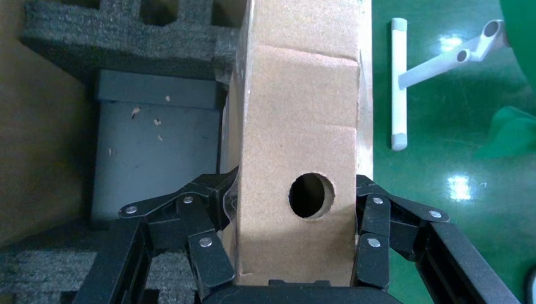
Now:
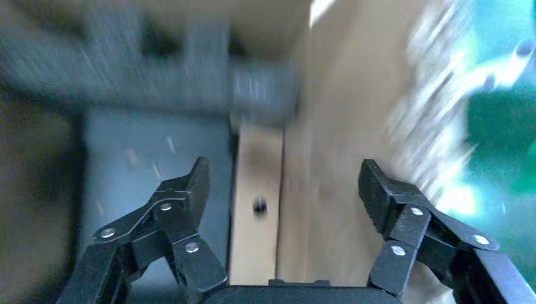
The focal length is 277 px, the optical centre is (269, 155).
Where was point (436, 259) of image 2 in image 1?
on the gripper
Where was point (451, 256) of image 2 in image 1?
on the gripper
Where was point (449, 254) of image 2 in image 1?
on the gripper
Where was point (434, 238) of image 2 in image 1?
on the gripper
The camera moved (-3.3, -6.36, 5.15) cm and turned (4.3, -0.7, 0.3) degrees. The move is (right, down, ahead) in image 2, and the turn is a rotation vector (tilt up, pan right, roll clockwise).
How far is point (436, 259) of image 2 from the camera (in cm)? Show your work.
Same point in image 1: it moves with the camera, so can't triangulate
Depth by eye ≈ 10.2 cm
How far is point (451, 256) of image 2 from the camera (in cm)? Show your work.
Same point in image 1: it moves with the camera, so can't triangulate
Depth by eye ≈ 9.8 cm
